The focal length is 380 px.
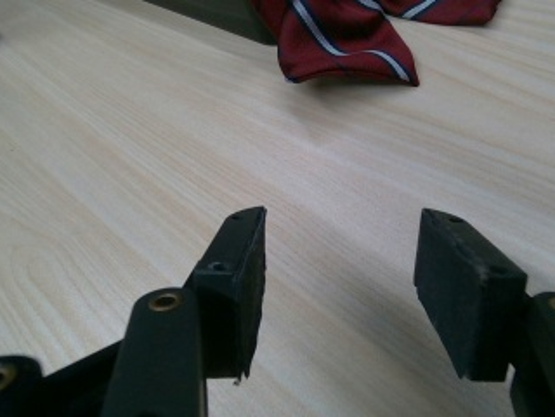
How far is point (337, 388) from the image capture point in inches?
4.89

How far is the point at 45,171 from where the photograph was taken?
0.691ft

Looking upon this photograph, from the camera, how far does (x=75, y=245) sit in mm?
182

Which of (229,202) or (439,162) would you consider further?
(229,202)

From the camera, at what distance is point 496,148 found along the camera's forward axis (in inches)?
5.63

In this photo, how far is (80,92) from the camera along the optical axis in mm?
232

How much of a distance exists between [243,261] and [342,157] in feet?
0.318

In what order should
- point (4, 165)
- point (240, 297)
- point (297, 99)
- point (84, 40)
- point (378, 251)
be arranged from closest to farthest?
point (240, 297)
point (378, 251)
point (297, 99)
point (4, 165)
point (84, 40)

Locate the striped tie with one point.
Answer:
[346, 40]

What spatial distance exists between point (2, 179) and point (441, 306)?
23.4cm

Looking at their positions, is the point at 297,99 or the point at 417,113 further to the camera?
the point at 297,99

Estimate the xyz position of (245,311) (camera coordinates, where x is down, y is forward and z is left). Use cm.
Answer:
(2.1, 7.7, 0.6)

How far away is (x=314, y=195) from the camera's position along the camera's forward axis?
0.158m

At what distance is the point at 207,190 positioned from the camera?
17.5 centimetres

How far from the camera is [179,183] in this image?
18.1 centimetres

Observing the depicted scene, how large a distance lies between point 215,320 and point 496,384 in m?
0.092

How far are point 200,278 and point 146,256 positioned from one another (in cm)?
10.5

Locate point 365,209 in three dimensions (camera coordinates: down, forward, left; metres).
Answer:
(0.000, 0.149, -0.035)
